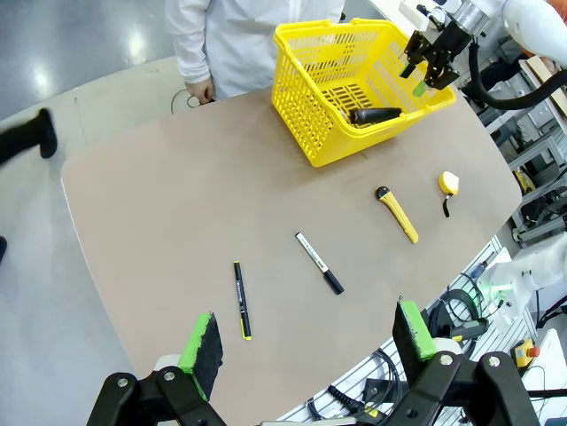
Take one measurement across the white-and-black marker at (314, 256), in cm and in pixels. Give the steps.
True size ≈ 13.6 cm
Opposite edges: (298, 232), (340, 292)
Apparent size = √((340 - 298)² + (292 - 232)²) = 73 px
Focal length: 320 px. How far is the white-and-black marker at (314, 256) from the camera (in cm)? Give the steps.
Depth = focal length × true size / apparent size = 320 × 13.6 / 73 = 59.6 cm
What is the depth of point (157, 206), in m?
0.54
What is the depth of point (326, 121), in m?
0.51
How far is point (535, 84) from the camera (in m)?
1.51
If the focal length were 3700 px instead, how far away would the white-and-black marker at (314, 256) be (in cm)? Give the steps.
Depth = focal length × true size / apparent size = 3700 × 13.6 / 73 = 689.3 cm
